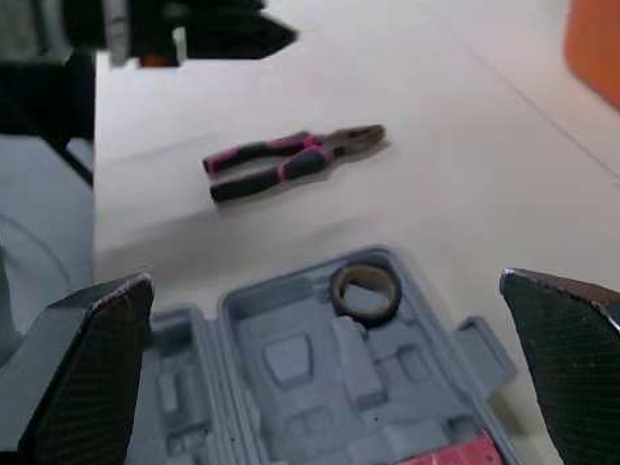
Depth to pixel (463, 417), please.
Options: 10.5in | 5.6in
10.5in
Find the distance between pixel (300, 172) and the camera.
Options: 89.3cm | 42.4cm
42.4cm
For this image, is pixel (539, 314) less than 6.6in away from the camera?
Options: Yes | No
Yes
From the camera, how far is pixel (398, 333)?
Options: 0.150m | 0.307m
0.307m
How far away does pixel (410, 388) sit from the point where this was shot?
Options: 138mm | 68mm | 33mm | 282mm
282mm
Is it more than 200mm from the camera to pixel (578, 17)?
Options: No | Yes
Yes
